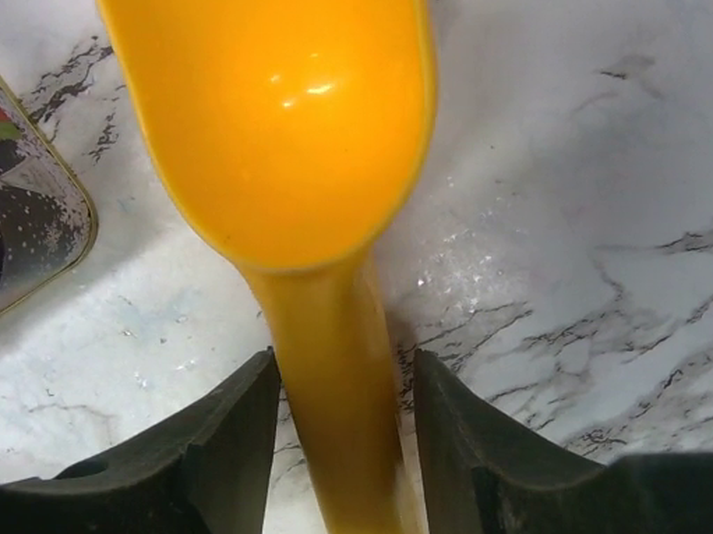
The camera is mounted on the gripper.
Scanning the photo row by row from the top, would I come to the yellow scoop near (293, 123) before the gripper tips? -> Yes.
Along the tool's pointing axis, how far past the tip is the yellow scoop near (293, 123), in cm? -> Approx. 0.7cm.
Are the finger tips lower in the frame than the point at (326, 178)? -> Yes.
